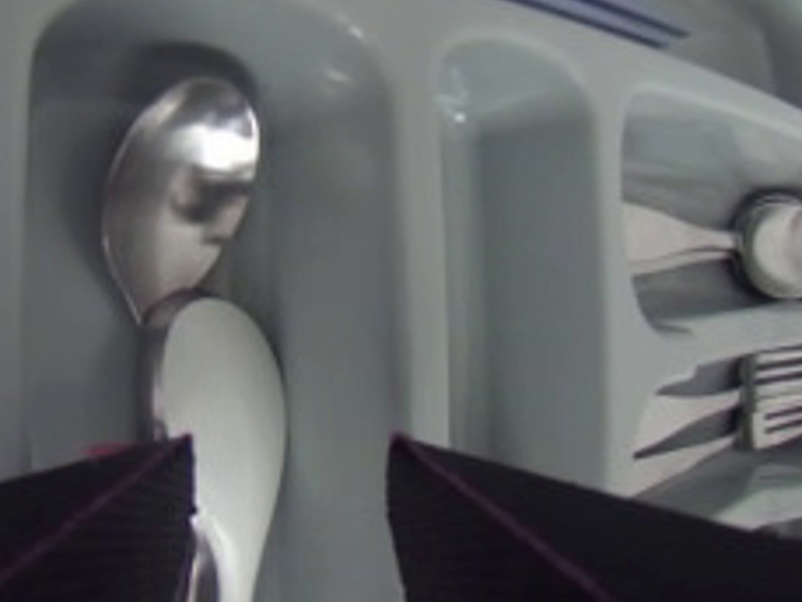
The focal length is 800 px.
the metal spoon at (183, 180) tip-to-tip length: 4 cm
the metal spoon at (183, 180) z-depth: 13 cm
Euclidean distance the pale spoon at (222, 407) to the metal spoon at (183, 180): 4 cm
